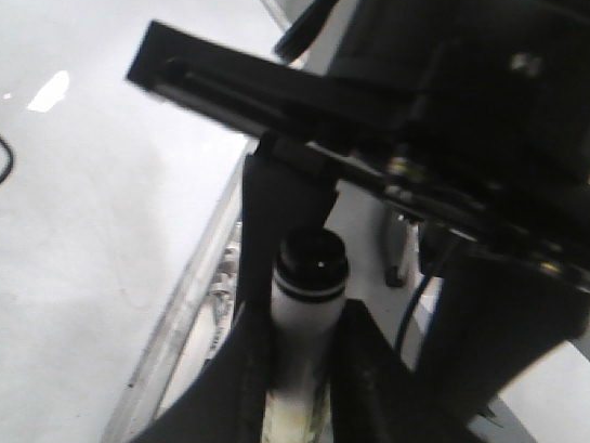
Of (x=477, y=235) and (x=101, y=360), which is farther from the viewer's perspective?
(x=101, y=360)

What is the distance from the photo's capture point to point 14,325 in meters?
0.236

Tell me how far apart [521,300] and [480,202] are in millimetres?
28

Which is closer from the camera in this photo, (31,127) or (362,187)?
(362,187)

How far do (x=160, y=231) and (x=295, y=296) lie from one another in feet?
0.752

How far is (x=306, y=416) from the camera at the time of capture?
5.07 inches

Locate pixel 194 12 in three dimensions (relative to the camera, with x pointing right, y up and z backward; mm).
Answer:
(-79, 164, -412)

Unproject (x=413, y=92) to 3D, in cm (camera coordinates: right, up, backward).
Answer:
(2.5, 2.7, -11.0)

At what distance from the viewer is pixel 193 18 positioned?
40.9 cm

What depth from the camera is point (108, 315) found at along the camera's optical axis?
0.901ft

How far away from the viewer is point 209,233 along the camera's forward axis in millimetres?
352

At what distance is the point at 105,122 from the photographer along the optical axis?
308 millimetres

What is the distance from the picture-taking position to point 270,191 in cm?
13.1

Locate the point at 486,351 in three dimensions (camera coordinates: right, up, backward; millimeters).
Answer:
(45, -30, -126)

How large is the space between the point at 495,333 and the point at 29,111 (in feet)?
0.801

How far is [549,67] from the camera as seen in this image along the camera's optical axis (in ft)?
0.344

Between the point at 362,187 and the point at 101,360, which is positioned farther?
the point at 101,360

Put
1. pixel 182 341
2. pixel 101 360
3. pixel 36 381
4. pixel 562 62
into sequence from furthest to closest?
1. pixel 182 341
2. pixel 101 360
3. pixel 36 381
4. pixel 562 62

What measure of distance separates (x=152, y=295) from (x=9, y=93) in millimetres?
126

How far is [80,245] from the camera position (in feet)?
0.896

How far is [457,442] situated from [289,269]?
0.046 meters

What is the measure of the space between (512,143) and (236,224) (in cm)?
27.7

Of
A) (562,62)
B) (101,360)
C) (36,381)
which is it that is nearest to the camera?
(562,62)
